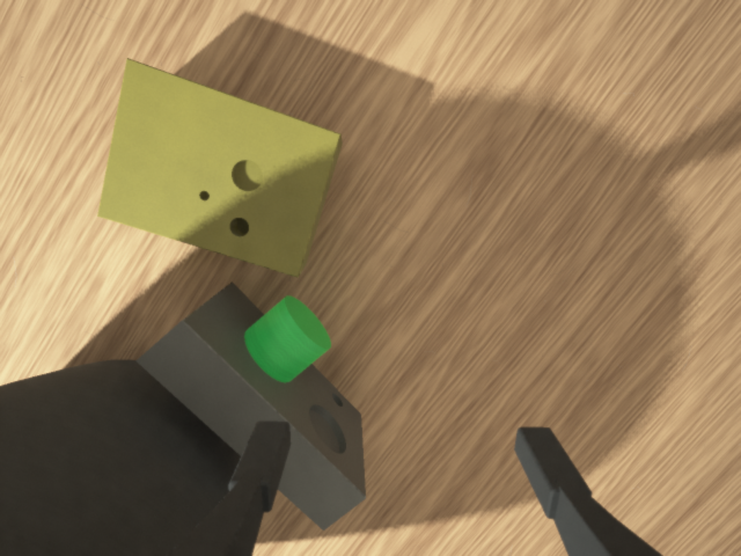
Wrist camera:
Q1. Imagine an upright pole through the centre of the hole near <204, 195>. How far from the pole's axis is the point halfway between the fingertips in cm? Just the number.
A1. 10.4

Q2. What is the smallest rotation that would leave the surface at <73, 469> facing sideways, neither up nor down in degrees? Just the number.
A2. 5

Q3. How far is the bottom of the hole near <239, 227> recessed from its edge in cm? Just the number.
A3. 1.1

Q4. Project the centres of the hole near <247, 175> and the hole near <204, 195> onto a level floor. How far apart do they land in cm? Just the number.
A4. 2.0

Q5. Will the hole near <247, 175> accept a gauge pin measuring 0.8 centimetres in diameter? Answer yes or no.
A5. yes

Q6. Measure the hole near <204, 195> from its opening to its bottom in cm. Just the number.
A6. 0.4

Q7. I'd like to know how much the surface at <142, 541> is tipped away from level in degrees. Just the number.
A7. 85

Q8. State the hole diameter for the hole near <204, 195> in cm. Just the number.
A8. 0.4

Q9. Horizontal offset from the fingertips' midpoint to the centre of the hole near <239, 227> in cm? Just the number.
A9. 8.5

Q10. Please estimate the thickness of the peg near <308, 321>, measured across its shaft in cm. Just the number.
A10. 3.2

